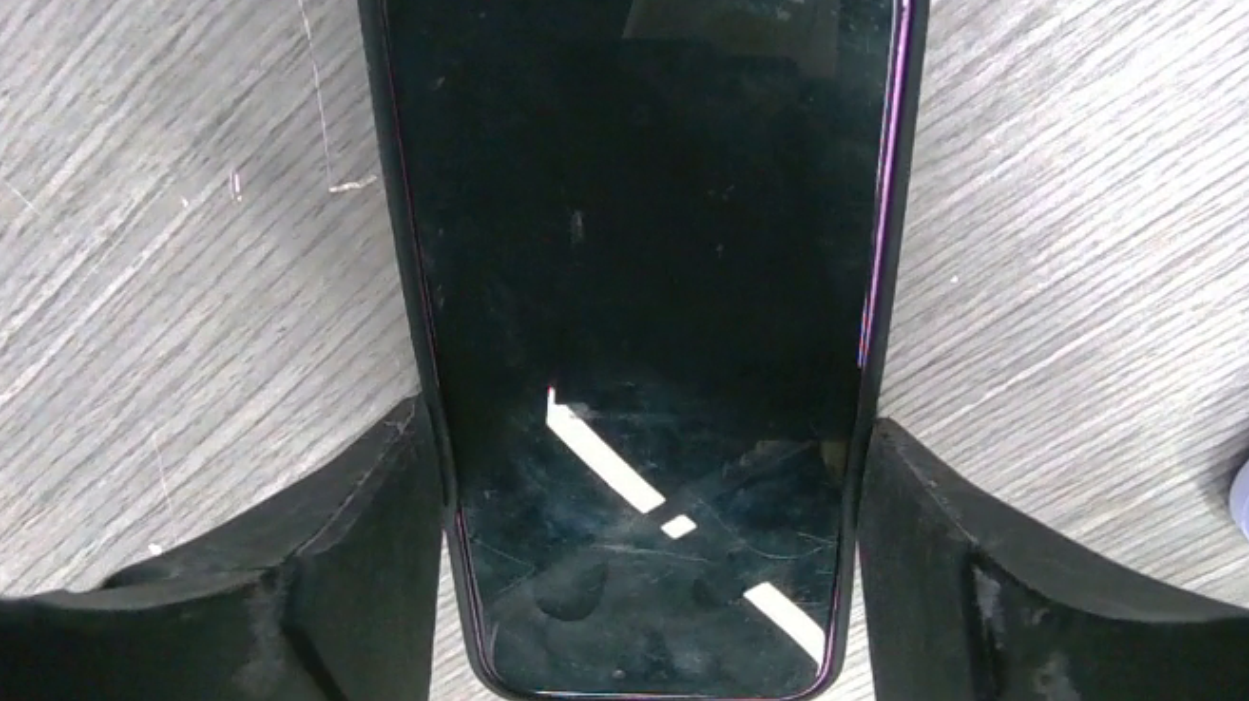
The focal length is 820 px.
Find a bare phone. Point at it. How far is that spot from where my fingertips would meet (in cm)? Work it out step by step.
Where the fingertips would meet: pixel (660, 432), depth ~ 14.9 cm
Bare phone: pixel (641, 46), depth ~ 10.7 cm
Ahead = object depth - fingertip depth = 10.7 - 14.9 = -4.2 cm
Right of the fingertips ~ -0.2 cm
Down from the fingertips ~ -5.5 cm
Straight-line distance = sqrt(ahead**2 + right**2 + down**2) = sqrt((-4.2)**2 + (-0.2)**2 + (-5.5)**2) = 6.9 cm
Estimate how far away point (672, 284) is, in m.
0.12
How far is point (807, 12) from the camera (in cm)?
10.5
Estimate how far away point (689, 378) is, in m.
0.13
